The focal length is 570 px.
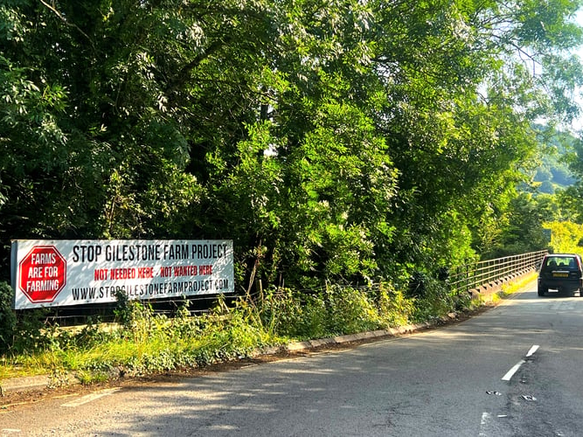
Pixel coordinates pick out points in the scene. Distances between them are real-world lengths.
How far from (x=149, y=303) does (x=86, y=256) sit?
1354 millimetres

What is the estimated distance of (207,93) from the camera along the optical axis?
414 inches

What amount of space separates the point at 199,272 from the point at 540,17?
1404 centimetres

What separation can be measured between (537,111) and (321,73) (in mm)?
13334

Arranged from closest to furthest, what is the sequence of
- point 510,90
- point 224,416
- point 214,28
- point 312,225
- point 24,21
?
point 224,416, point 24,21, point 214,28, point 312,225, point 510,90

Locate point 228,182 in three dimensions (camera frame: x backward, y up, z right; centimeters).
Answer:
(-1057, 67, -115)

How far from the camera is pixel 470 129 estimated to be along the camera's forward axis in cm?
1672

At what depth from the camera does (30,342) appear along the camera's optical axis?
7980 mm

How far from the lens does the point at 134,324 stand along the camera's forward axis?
906 cm

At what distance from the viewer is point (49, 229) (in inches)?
380

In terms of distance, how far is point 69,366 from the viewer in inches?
298

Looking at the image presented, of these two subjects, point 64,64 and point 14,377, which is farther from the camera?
point 64,64

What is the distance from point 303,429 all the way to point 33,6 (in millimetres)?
6369

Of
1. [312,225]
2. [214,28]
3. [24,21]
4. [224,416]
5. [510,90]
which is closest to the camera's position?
[224,416]

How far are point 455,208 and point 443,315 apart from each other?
11.2 feet

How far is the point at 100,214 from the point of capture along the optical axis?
10.3m

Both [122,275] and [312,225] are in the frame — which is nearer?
[122,275]

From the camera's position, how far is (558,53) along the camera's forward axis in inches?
775

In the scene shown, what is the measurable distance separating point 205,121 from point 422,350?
20.0 feet

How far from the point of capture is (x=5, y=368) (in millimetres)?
7241

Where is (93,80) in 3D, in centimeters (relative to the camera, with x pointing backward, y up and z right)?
(-794, 189, -271)

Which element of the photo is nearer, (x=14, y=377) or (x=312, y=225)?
(x=14, y=377)

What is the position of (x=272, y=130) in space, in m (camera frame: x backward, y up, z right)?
(-11.39, 1.74, -0.38)
